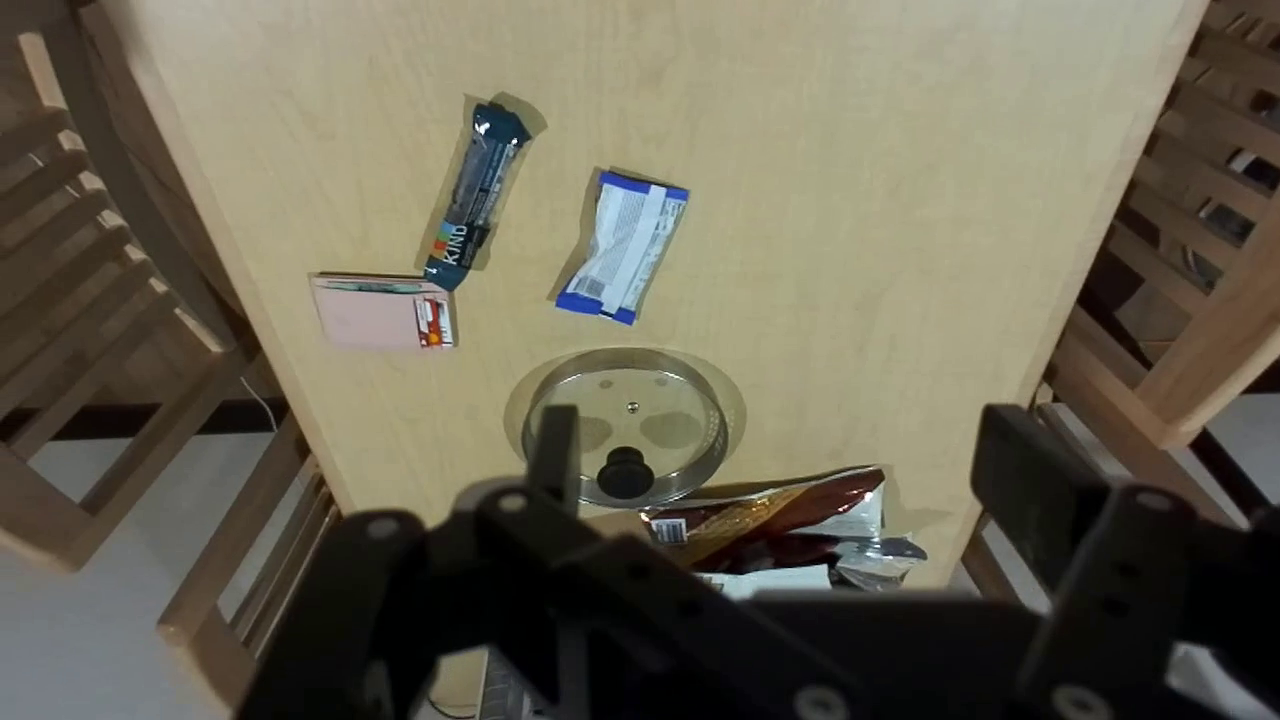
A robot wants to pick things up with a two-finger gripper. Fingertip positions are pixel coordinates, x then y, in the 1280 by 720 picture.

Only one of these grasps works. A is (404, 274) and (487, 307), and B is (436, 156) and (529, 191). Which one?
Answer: B

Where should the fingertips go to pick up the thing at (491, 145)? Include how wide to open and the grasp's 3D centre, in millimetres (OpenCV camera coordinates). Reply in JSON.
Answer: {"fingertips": [[441, 182], [510, 207]], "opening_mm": 55, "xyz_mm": [-132, -131, 577]}

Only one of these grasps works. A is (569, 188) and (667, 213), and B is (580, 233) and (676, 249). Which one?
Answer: B

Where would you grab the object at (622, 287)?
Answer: [[578, 238], [670, 265]]

